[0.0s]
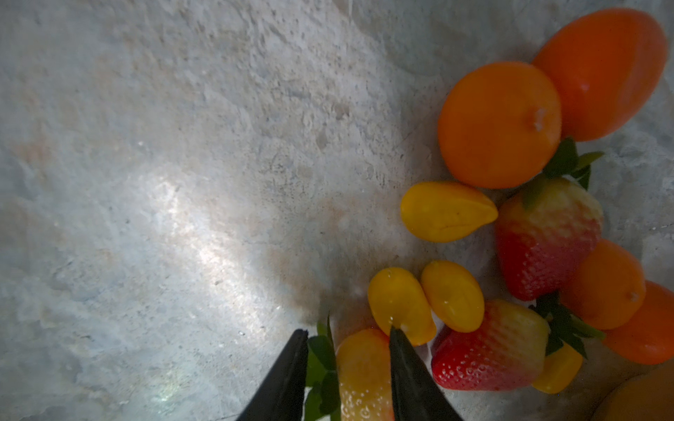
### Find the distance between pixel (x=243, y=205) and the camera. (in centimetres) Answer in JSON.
{"result_cm": 9.5}

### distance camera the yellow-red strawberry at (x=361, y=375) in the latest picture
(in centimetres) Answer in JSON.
{"result_cm": 9.9}

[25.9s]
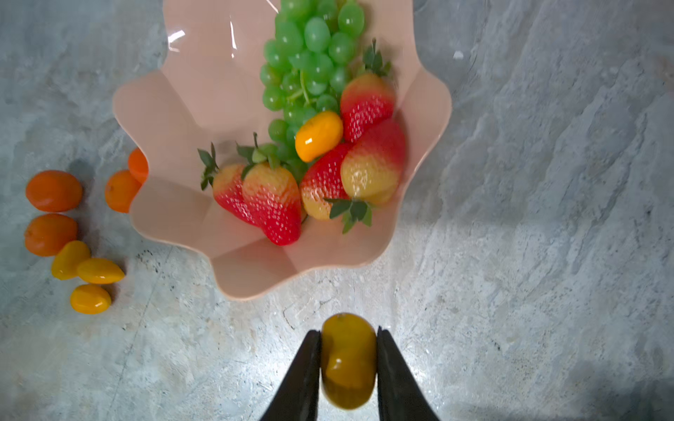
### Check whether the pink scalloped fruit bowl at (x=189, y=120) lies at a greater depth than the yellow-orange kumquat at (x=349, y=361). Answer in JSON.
{"result": true}

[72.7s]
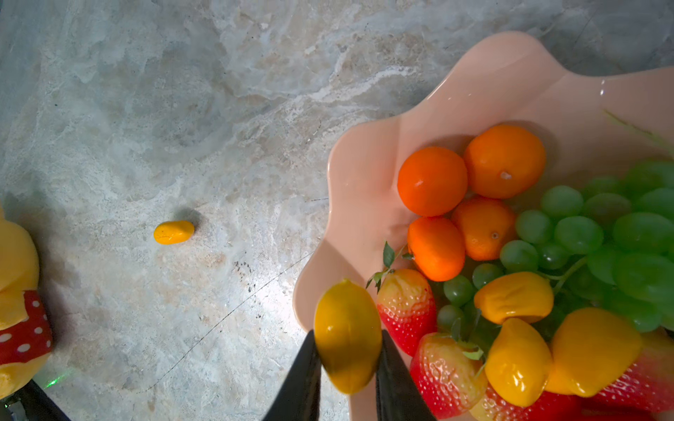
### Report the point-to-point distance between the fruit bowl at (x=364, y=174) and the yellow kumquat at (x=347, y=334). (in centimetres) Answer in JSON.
{"result_cm": 9.8}

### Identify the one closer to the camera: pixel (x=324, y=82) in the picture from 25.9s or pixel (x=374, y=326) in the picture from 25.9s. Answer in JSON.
{"result": "pixel (x=324, y=82) in the picture from 25.9s"}

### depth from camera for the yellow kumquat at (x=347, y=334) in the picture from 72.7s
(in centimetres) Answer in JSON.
{"result_cm": 7.9}

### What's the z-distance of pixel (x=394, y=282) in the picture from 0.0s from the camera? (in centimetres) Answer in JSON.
{"result_cm": 10.0}

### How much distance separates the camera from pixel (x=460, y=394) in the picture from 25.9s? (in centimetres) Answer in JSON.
{"result_cm": 19.2}

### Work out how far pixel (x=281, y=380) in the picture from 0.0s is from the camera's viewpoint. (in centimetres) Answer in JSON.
{"result_cm": 6.7}

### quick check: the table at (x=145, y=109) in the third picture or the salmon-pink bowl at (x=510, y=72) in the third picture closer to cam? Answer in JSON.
{"result": "salmon-pink bowl"}

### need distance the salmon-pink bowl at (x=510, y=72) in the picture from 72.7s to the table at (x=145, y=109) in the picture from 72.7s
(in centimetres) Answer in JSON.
{"result_cm": 33.8}

